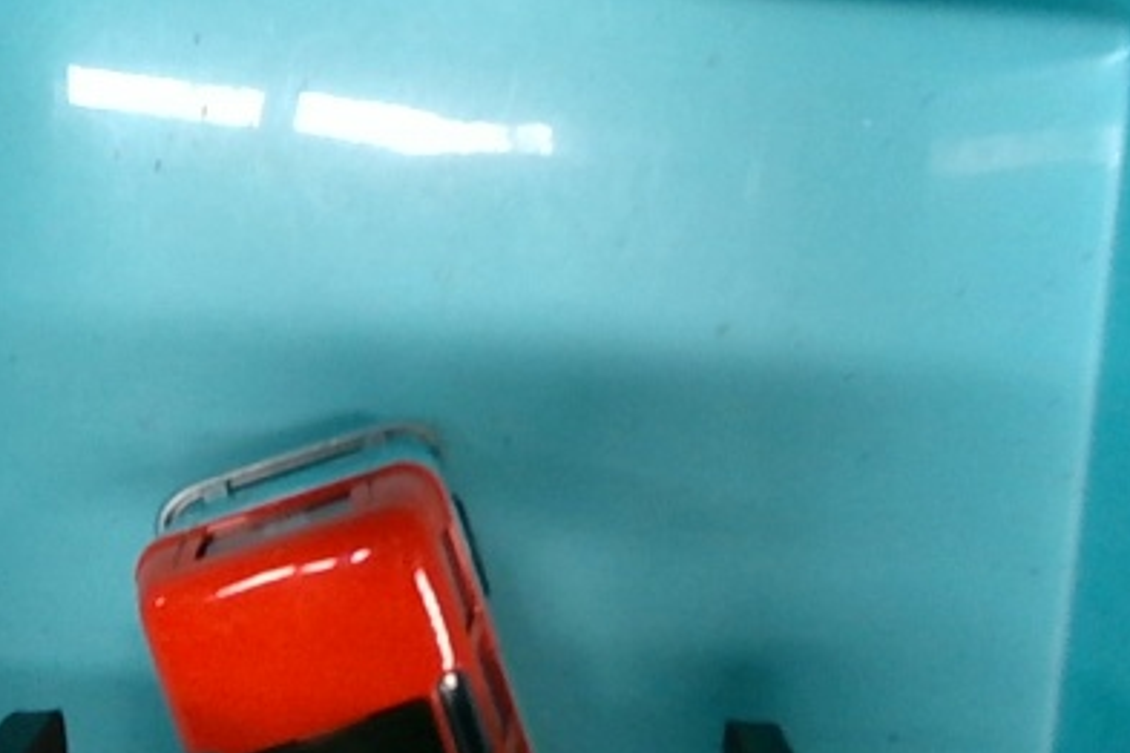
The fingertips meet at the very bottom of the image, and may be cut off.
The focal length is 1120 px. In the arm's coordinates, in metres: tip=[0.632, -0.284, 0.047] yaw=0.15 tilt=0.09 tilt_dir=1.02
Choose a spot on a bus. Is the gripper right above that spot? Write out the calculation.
Bus: pixel (343, 659)
Spot straight below the gripper: (405, 748)
Error right in the image ≈ -0.007 m
Error up in the image ≈ 0.018 m
Image right, in the arm's axes = (cos(yaw), sin(yaw)) = (cos(0.15), sin(0.15)) = (0.989, 0.149)
Image up, in the arm's axes = (-sin(yaw), cos(yaw)) = (-0.149, 0.989)
Move = error right * image right + error up * image up = -0.007 * (0.989, 0.149) + 0.018 * (-0.149, 0.989) = (-0.010, 0.017) m
Target = tip + move = (0.632, -0.284) + (-0.010, 0.017) = (0.622, -0.267) m
Length of the move = sqrt((-0.010)^2 + 0.017^2) = 0.01972 m
Lined up (within 0.02 m)? 0.01972 < 0.02, so yes
